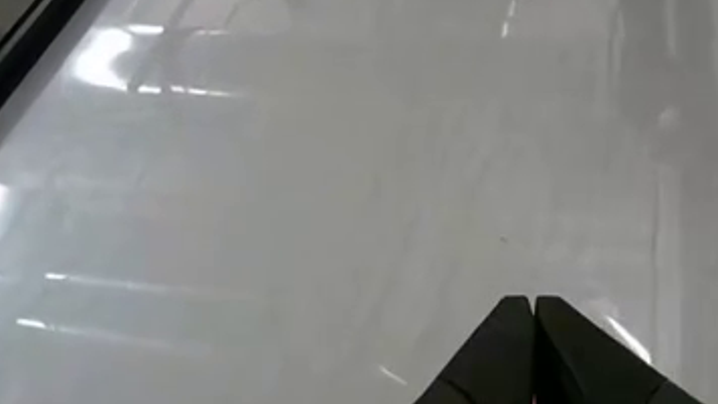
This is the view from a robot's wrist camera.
Taking depth into account, what's the distance between pixel (89, 394) and pixel (616, 45)? (in mm)
Approximately 311 millimetres.

From the camera's point of view, is pixel (557, 15) more than 200 millimetres away? Write 1 for yes and 0 for no.
1

distance camera pixel (460, 59)
(in mm)
Depth: 369 millimetres.

What's the distance between pixel (460, 59) and pixel (115, 150)? (in mm)
200 millimetres

Length of the straight line joining pixel (557, 15) and pixel (156, 31)? (in mm)
Looks like 257 millimetres.

By how much does the camera's distance to pixel (115, 150) exceed its distance to pixel (275, 326)? (in mm)
94 millimetres more distance.

Quick sanity check: pixel (616, 45) more than 200 millimetres out from the camera? Write 1 for yes and 0 for no.
1

From where the camera sits, does pixel (89, 394) lie nearer than pixel (156, 31)? Write 1 for yes and 0 for no.
1

